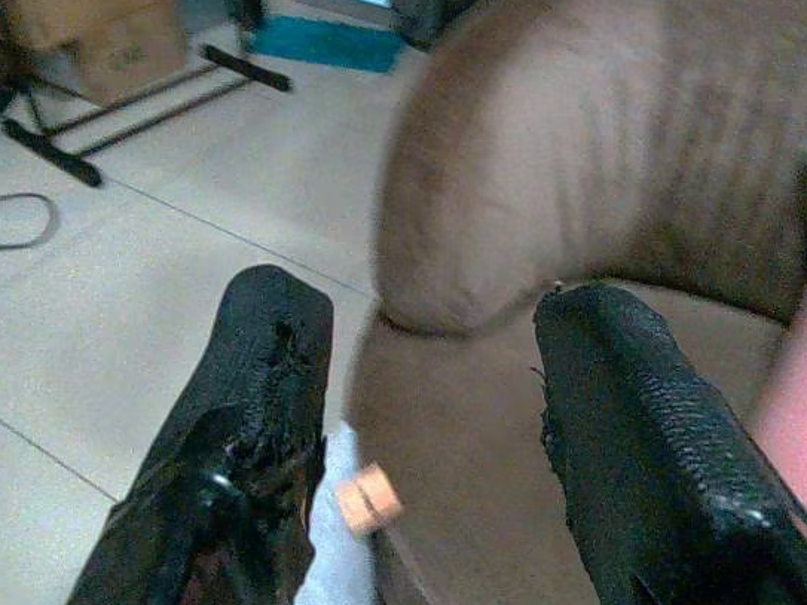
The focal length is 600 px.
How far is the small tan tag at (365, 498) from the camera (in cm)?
51.7
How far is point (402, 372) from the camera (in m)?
0.614
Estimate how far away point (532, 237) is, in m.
0.626
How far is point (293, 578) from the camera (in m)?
0.066
